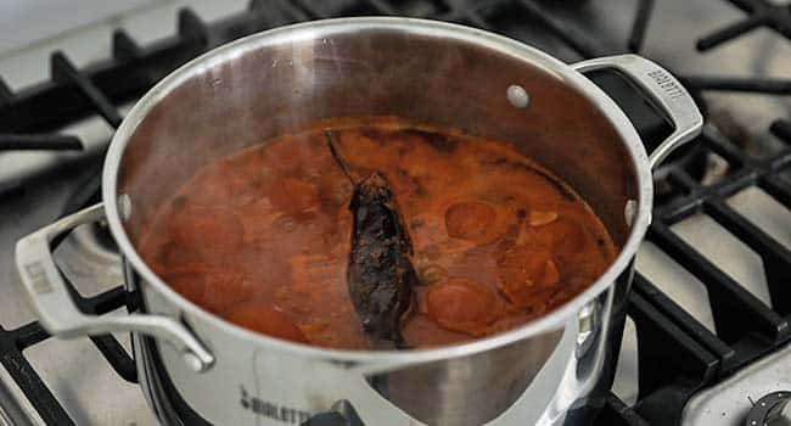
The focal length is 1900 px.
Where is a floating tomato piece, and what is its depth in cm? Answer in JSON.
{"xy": [265, 320], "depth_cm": 80.2}
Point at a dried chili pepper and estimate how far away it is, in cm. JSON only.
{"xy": [377, 259], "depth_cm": 83.8}
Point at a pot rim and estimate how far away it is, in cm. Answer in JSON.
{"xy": [409, 27], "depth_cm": 88.8}
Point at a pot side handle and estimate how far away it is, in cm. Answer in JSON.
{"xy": [67, 310], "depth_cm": 75.3}
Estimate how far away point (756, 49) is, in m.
1.13
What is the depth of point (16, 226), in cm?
98.7
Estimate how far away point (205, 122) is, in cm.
88.4
